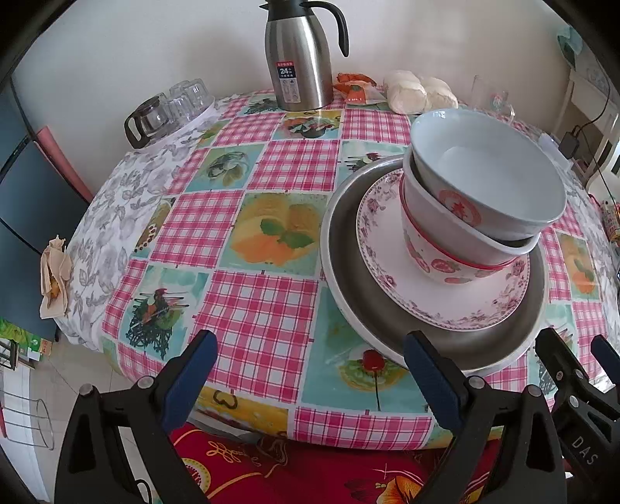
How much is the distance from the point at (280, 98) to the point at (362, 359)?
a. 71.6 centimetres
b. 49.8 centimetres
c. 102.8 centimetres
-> b. 49.8 centimetres
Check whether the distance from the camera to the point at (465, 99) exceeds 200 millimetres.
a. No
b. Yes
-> b. Yes
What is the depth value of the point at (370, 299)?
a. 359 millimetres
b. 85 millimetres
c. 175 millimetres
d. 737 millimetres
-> c. 175 millimetres
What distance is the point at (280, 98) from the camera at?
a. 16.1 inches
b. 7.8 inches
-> a. 16.1 inches
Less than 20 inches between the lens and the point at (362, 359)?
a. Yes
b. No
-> a. Yes
